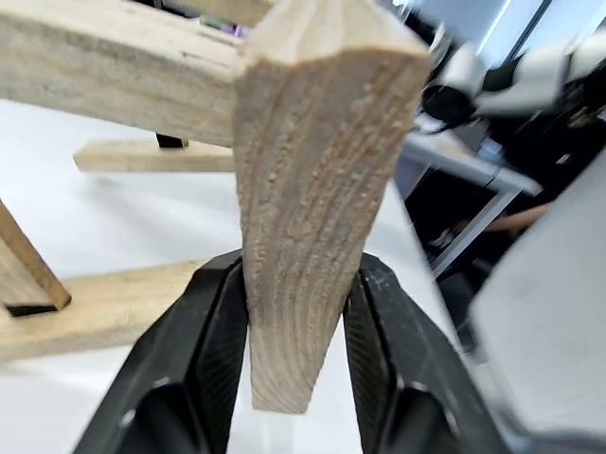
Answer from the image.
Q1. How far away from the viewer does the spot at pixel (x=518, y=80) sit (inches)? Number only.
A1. 12.6

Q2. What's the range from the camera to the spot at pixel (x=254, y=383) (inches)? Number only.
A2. 4.2

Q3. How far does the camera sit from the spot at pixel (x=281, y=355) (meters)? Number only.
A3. 0.091

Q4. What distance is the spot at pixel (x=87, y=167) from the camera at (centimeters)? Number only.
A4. 31.0

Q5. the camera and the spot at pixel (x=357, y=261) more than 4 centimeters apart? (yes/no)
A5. yes

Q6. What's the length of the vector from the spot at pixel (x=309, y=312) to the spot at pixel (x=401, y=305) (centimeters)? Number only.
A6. 2.5

